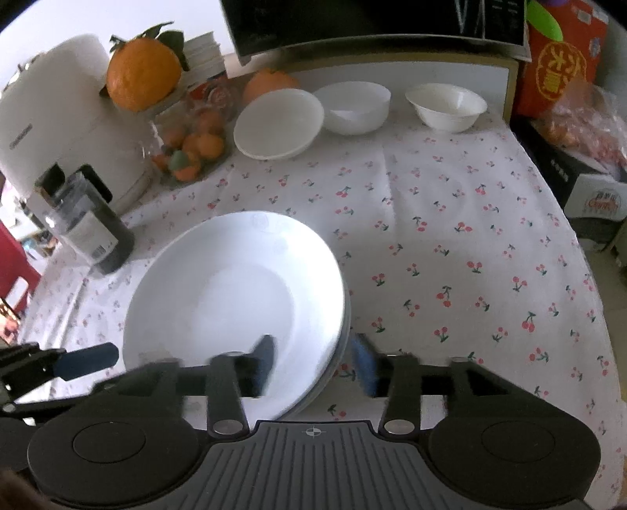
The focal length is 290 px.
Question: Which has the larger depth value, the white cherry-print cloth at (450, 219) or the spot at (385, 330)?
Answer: white cherry-print cloth at (450, 219)

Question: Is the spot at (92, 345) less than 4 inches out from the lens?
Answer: no

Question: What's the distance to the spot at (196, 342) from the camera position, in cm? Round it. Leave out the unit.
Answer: 19

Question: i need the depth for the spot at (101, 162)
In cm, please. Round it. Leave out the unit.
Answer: 30

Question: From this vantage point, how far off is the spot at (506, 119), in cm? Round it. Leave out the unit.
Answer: 42

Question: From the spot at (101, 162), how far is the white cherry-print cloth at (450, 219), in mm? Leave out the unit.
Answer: 438

